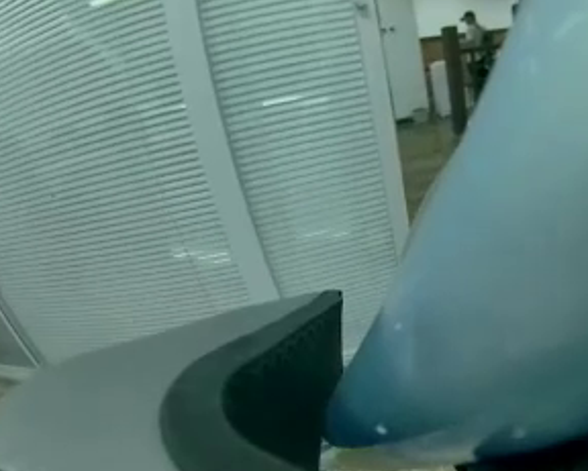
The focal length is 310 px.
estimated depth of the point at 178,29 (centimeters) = 66.7
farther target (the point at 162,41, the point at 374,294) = point at 374,294
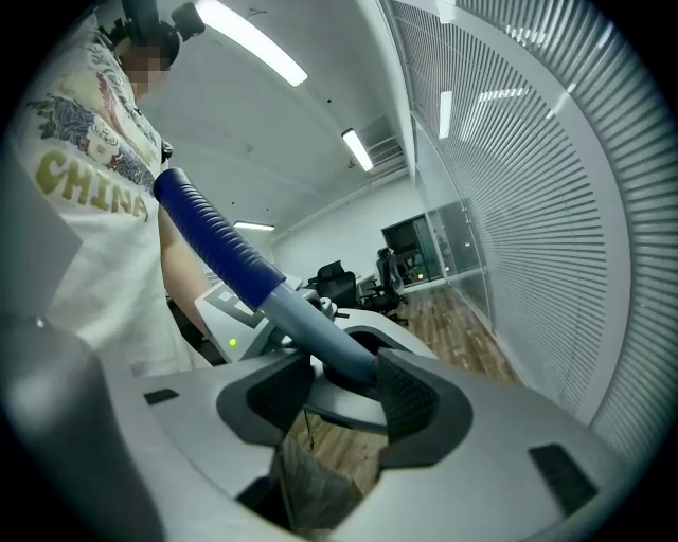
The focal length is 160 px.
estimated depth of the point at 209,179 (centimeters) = 228.3
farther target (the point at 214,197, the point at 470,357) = point at 214,197
